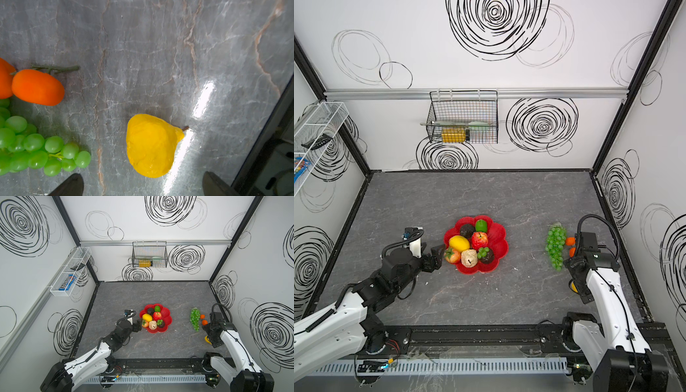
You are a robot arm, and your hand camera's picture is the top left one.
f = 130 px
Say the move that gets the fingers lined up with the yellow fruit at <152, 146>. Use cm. 0.9 cm to the right, then 1.0 cm up.
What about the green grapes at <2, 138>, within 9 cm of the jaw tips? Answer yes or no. No.
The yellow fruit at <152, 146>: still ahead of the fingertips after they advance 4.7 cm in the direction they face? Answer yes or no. No.
